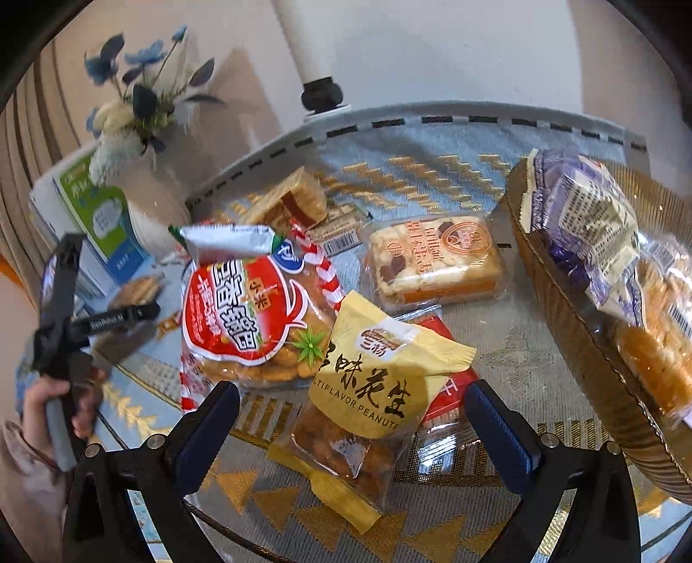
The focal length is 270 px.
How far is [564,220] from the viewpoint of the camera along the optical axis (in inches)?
3.75

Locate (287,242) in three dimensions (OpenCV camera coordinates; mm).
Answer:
(-37, -37, 159)

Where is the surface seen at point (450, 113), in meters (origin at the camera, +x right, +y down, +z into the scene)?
(0.082, -0.153, 0.165)

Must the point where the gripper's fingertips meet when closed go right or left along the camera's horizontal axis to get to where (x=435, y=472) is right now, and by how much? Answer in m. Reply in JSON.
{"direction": "right", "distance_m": 0.039}

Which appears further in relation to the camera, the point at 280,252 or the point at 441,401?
the point at 280,252

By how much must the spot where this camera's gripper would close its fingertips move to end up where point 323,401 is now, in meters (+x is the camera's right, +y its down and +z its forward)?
(-0.011, 0.004, -0.023)

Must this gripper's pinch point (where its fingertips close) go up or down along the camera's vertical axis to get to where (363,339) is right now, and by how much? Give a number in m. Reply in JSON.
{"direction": "up", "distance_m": 0.022}

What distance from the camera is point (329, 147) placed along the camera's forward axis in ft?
0.665

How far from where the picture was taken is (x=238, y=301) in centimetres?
13.1

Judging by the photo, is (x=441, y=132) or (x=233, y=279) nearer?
(x=233, y=279)

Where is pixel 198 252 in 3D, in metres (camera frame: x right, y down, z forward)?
(-0.093, -0.032, 0.146)

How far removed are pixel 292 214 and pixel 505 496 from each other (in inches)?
8.64

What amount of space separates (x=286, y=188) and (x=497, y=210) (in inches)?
7.20

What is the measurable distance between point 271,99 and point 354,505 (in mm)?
390

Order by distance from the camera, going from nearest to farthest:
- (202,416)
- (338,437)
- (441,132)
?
(202,416), (338,437), (441,132)

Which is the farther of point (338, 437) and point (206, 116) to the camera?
point (206, 116)

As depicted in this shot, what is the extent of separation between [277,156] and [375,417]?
25.4 centimetres

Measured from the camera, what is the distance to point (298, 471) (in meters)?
0.114

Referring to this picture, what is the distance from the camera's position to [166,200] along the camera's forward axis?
301 mm

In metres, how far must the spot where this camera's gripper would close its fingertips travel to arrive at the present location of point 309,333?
0.030

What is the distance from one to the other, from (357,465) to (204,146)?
0.451m

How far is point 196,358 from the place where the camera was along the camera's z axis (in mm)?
130

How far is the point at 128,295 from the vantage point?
0.827 feet

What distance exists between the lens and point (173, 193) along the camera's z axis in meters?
0.318

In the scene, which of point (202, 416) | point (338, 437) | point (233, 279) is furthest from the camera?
point (233, 279)

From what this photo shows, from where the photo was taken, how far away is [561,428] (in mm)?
91

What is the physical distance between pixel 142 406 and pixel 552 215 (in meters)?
0.315
